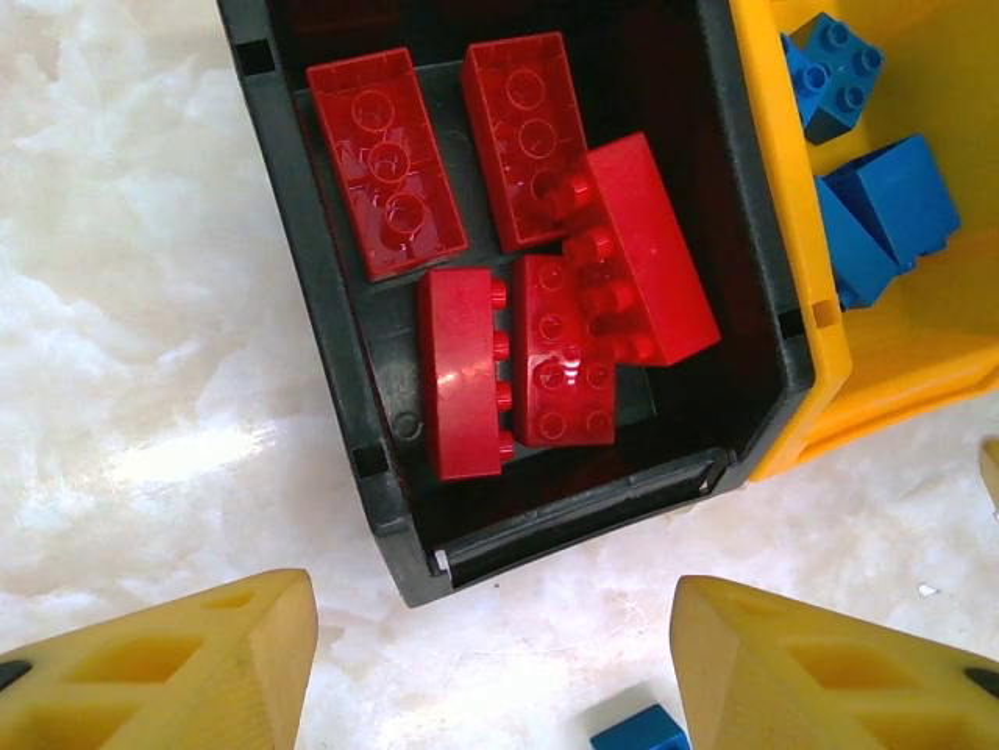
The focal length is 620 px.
Prompt: Is it the black container @ (657, 69) or the orange-yellow container @ (921, 350) that's closer to the camera?
Response: The black container.

Prompt: How wide does the red lego @ (369, 100) measure? Say it as you would aloud.
Response: Three centimetres.

Prompt: how long is the red lego @ (369, 100)
Say it as you would aloud.
Response: Six centimetres.

